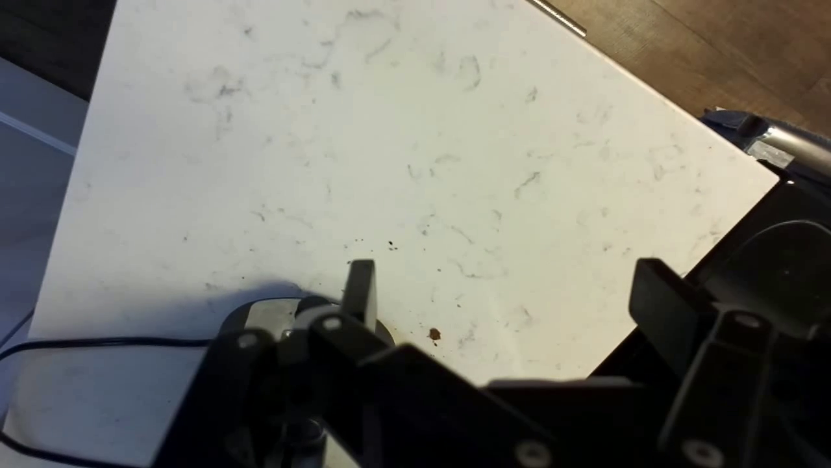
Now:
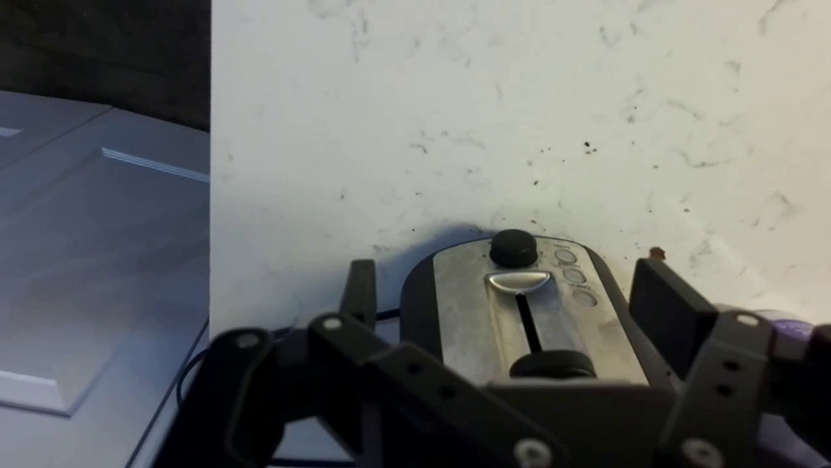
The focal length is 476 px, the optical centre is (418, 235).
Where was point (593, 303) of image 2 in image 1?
hidden
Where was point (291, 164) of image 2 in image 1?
[144, 202]
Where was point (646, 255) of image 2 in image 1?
[427, 333]
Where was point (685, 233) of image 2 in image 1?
[456, 322]
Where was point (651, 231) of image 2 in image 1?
[432, 316]
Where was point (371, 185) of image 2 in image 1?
[212, 235]
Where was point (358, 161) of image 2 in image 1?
[204, 214]
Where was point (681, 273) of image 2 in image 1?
[451, 351]
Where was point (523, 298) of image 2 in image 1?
hidden
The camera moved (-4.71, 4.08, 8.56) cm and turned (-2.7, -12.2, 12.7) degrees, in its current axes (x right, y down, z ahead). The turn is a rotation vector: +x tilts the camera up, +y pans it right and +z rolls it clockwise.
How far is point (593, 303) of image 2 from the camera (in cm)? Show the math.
In image 1: hidden, so can't triangulate
Estimated depth ≈ 25.9 cm
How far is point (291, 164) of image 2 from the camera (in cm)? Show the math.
In image 1: (144, 202)
Lens distortion: small
Without the rotation = (144, 202) rotated by (2.7, 12.2, -12.7) degrees = (262, 229)
Disparity in y = 229 - 164 = 65 px
Pixels from centre = 229 - 235 = -6 px
Depth = (focal length * move down - pixels from centre * move ahead) / disparity = (476 * 4.08 - (-6) * 8.56) / 65 = (1942.08 - (-51.36)) / 65 = 1993.44 / 65 = 30.7 cm
